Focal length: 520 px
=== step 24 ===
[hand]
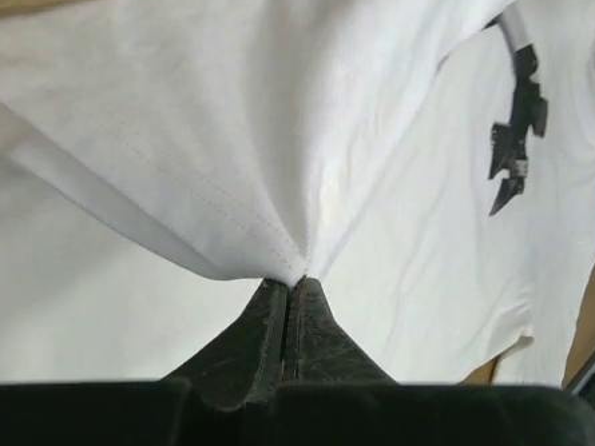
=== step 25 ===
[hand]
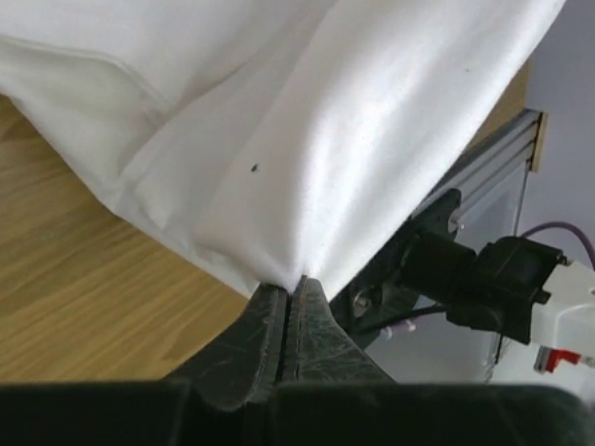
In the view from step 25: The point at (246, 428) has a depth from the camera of 0.05 metres.
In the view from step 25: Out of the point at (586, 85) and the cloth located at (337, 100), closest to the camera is the cloth located at (337, 100).
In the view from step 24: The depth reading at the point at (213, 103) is 0.22 metres.
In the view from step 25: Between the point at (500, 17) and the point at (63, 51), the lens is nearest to the point at (500, 17).
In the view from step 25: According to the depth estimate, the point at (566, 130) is 0.67 metres from the camera.
